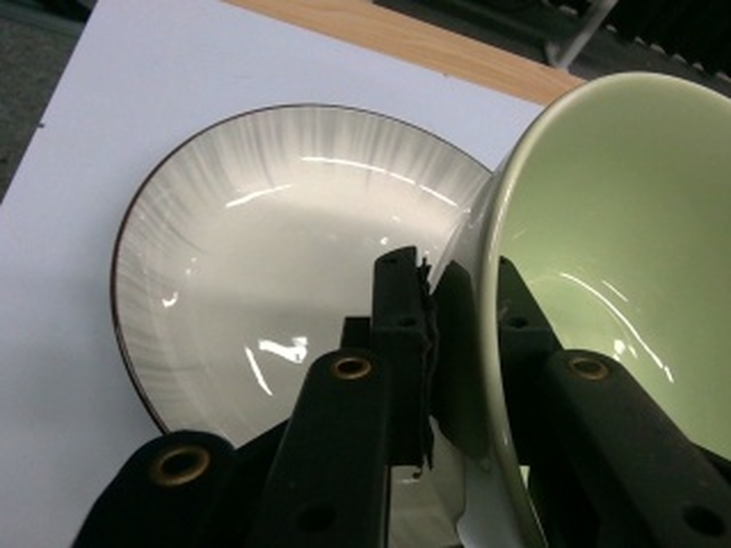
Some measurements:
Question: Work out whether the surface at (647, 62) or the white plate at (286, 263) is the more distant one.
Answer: surface at (647, 62)

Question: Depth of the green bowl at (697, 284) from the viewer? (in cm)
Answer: 16.5

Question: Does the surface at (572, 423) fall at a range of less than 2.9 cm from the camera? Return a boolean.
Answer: False

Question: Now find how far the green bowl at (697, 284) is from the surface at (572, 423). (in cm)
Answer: 13.9

